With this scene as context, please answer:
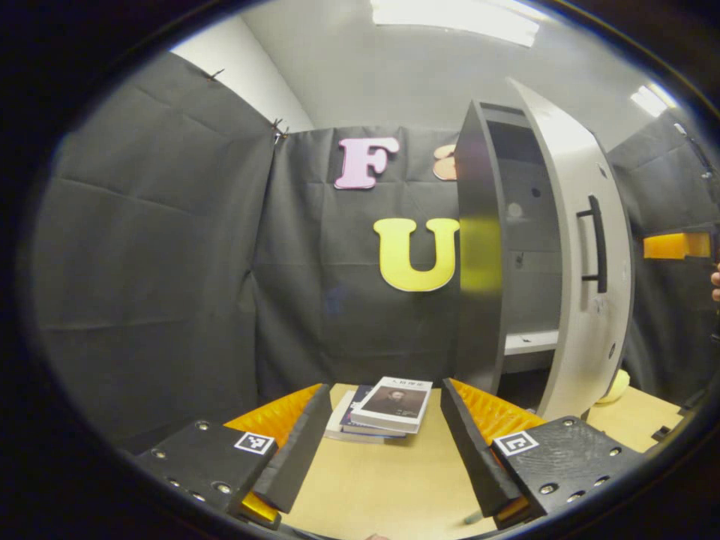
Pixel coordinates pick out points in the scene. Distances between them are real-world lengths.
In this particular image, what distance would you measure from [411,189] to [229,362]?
110.8 cm

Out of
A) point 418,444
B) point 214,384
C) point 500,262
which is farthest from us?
point 214,384

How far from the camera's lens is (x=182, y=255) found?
627 millimetres

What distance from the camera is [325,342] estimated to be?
37.39 inches

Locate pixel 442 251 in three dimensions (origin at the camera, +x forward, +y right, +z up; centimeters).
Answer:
(90.1, 32.2, 8.3)

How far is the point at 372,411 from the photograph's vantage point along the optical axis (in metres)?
0.512

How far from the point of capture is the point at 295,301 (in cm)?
96.6

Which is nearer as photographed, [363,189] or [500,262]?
[500,262]

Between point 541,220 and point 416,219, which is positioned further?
point 416,219

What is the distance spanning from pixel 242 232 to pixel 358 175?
59.6 cm

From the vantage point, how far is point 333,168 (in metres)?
1.058

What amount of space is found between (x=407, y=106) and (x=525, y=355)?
2796 mm

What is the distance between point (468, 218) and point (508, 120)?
35.5 cm

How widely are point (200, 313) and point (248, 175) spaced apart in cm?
69.8

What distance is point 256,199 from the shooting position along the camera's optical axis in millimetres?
987

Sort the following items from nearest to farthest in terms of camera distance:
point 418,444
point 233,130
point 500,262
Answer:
1. point 500,262
2. point 418,444
3. point 233,130

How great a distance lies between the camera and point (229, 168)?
820 mm

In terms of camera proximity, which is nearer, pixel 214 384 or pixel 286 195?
pixel 214 384

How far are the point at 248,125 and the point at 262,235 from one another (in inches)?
25.52

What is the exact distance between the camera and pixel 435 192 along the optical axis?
38.35 inches

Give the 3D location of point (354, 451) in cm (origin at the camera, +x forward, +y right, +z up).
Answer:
(45.7, -3.3, -53.8)

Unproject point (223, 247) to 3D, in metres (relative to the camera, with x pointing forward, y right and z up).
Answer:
(0.810, -0.528, 0.099)

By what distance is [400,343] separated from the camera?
90.1 centimetres
